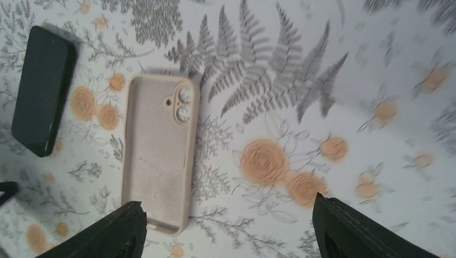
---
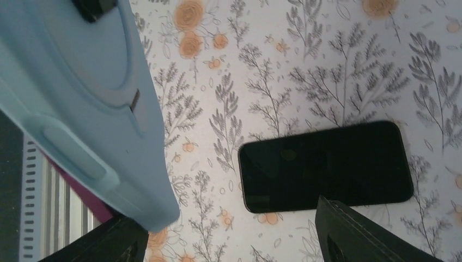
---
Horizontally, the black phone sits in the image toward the right.
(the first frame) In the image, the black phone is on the left.
